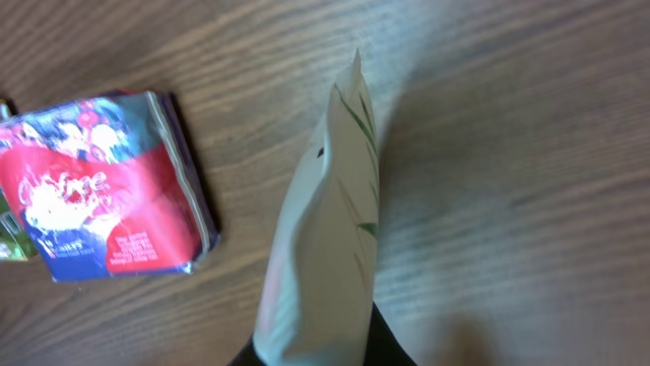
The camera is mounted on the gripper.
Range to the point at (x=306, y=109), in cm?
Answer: 21.5 centimeters
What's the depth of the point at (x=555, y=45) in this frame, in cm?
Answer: 17.2 centimeters
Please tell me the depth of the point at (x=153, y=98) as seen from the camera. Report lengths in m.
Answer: 0.210 meters
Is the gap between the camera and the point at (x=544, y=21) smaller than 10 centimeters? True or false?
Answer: False
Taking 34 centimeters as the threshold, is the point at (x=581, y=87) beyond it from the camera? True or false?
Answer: False
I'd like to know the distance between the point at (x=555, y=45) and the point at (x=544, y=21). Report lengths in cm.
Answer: 1.3 centimeters
